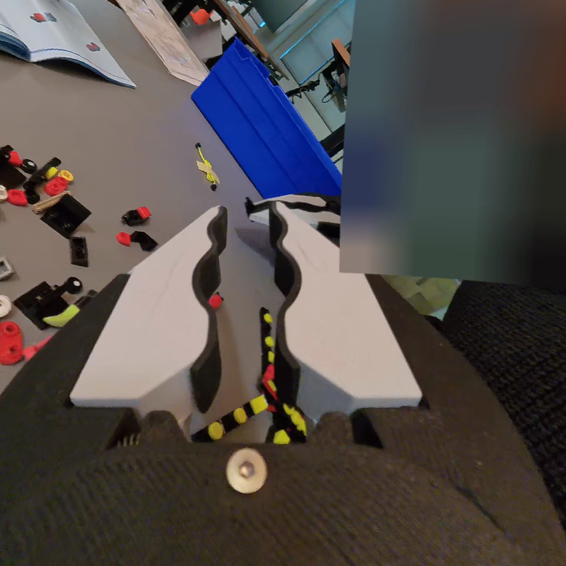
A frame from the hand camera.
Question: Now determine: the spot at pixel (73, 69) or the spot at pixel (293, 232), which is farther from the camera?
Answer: the spot at pixel (73, 69)

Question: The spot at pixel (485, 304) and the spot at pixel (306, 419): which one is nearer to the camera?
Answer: the spot at pixel (485, 304)

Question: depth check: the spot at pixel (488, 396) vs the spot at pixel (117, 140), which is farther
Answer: the spot at pixel (117, 140)

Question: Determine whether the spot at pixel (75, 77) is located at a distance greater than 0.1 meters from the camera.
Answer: yes

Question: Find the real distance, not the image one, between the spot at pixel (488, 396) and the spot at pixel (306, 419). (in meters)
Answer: 0.184 meters

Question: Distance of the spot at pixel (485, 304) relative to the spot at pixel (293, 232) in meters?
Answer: 0.126 meters

